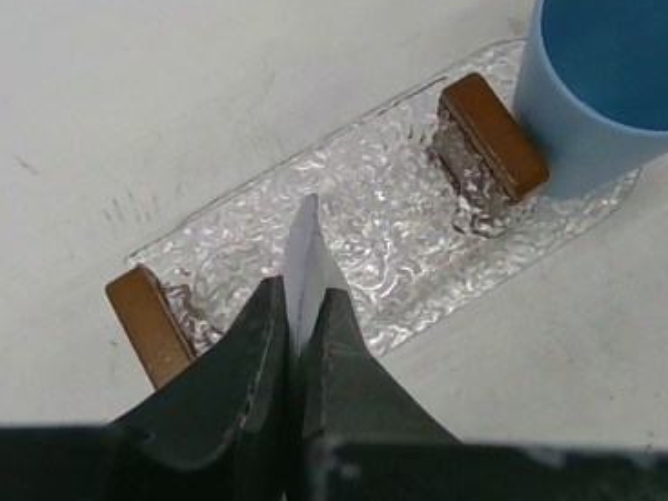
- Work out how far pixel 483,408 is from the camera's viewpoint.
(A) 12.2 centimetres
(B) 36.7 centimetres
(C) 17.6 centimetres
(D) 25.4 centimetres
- (B) 36.7 centimetres
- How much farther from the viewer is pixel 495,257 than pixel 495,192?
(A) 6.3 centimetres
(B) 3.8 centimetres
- (A) 6.3 centimetres
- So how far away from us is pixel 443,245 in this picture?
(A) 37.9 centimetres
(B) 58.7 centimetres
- (A) 37.9 centimetres
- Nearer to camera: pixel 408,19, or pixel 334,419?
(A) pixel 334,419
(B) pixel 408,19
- (A) pixel 334,419
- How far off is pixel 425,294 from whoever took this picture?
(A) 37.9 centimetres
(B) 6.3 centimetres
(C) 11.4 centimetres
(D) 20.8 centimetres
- (A) 37.9 centimetres
